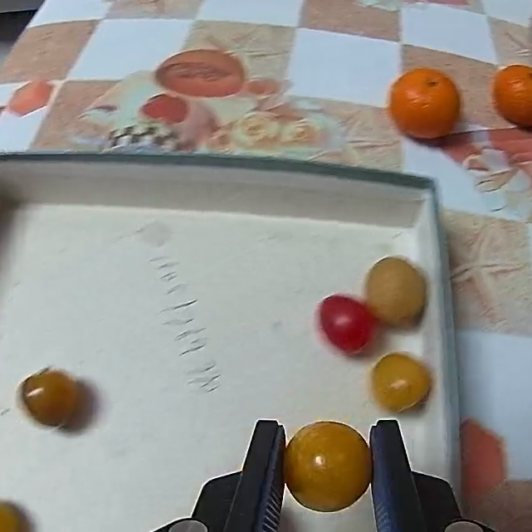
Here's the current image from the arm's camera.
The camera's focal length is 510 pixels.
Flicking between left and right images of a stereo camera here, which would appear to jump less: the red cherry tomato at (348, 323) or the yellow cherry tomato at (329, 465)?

the red cherry tomato

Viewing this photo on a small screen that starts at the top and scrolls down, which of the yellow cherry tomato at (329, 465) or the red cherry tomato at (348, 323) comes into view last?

the yellow cherry tomato

